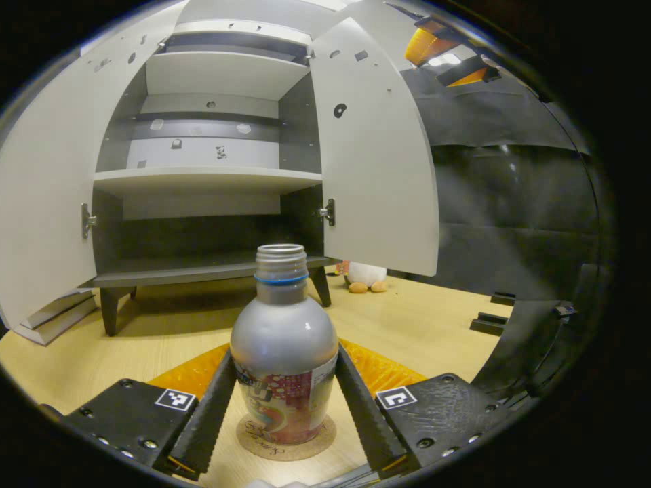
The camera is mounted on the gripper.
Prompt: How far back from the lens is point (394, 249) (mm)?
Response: Looks like 310 mm.

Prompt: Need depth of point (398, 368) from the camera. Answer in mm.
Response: Depth: 98 mm.

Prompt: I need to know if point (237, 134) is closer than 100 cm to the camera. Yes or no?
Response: yes

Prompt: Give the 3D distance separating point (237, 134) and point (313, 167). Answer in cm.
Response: My estimate is 31 cm.

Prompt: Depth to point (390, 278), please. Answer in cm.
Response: I'd say 71 cm.

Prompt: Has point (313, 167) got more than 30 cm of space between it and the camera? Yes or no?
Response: yes

